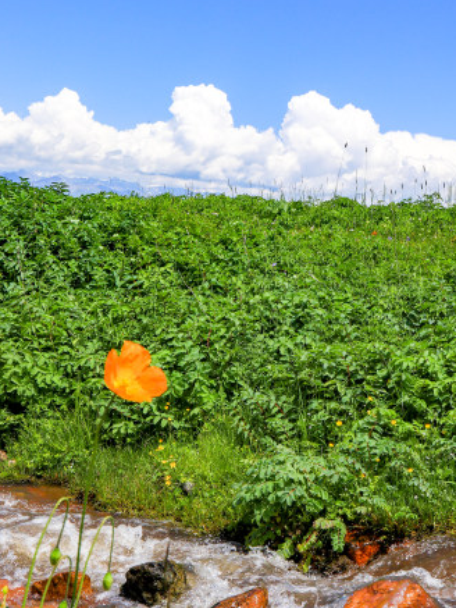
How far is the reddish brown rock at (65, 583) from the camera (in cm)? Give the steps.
Endpoints: (30, 588), (91, 584)
True size ≈ 37.8 cm
Size in pixels = √((91 − 30)² + (588 − 584)²) = 61 px
Focal length ≈ 800 px
Depth = focal length × true size / size in pixels = 800 × 37.8 / 61 = 495.7 cm
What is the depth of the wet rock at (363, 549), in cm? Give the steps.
Endpoints: (360, 530), (360, 566)
True size ≈ 26.3 cm
Size in pixels = 566 − 530 = 36 px
Depth = focal length × true size / size in pixels = 800 × 26.3 / 36 = 584.4 cm
